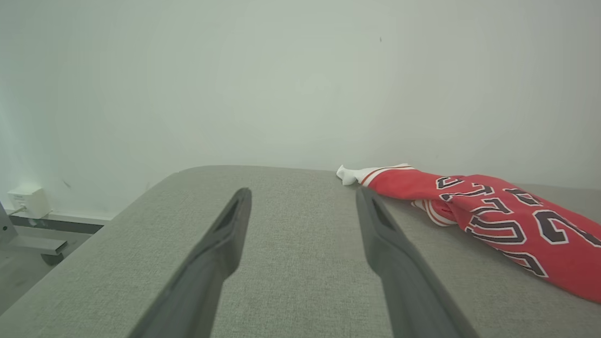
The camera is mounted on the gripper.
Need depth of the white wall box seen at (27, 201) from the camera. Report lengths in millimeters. Its depth is about 734 mm.
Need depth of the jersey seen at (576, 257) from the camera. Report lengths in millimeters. Its depth is about 244 mm.
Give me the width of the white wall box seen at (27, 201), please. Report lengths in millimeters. I'd say 93 mm.
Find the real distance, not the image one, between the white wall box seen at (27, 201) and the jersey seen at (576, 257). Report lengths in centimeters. ~119.2 cm
